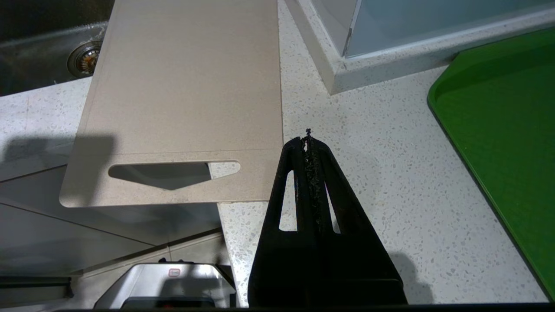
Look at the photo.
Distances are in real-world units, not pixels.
straight-line distance pixel x=148, y=96 to pixel x=528, y=70:
50 centimeters
distance pixel x=347, y=138 to pixel x=295, y=112:
7 centimeters
pixel x=528, y=70 behind pixel x=528, y=176 (depth):
6 centimeters
Euclidean pixel x=435, y=51–pixel x=523, y=83:
13 centimeters
pixel x=295, y=112 camera distance:
35 centimeters
viewer distance to pixel x=148, y=96:
36 centimeters
distance from camera to pixel x=347, y=138:
33 centimeters
camera depth of pixel x=523, y=83:
35 centimeters
